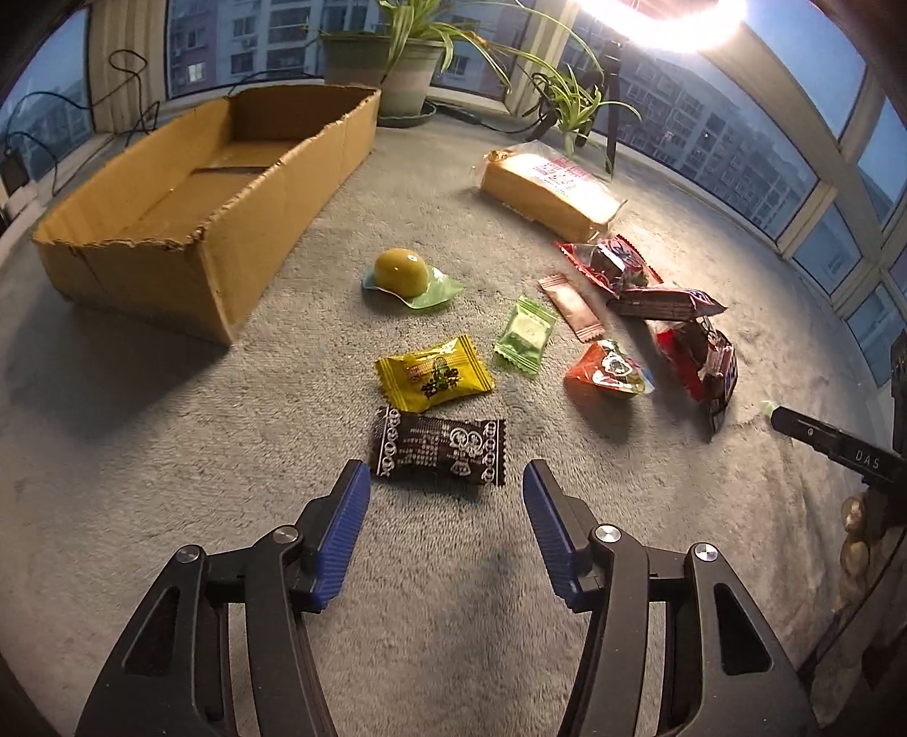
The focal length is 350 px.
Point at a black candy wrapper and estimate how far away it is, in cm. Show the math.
Location: (414, 446)
Endpoints: (436, 478), (443, 418)
Span in the image = sqrt((443 - 436)^2 + (478 - 418)^2) = 60 px
True span: about 2.4 cm
Distance from the camera = focal length * true span / span in the image = 350 * 2.4 / 60 = 14.0 cm
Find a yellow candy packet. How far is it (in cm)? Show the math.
Location: (423, 380)
Endpoints: (384, 390), (481, 360)
Span in the image = sqrt((481 - 384)^2 + (390 - 360)^2) = 102 px
True span: about 4.6 cm
Distance from the camera = focal length * true span / span in the image = 350 * 4.6 / 102 = 15.8 cm
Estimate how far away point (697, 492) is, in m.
0.153
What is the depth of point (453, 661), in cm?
9.4
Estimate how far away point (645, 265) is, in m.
0.229
